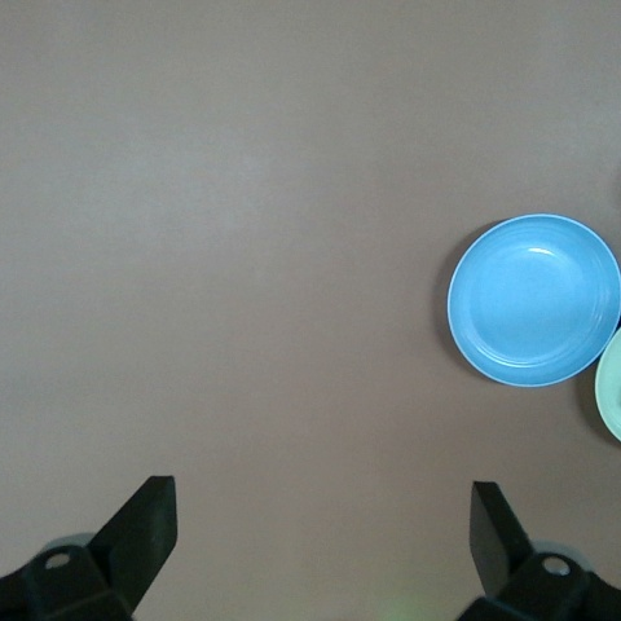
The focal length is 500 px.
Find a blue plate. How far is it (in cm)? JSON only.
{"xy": [534, 303], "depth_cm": 58.1}
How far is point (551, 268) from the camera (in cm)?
57.3
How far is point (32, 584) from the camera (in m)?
0.097
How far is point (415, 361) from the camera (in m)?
0.607
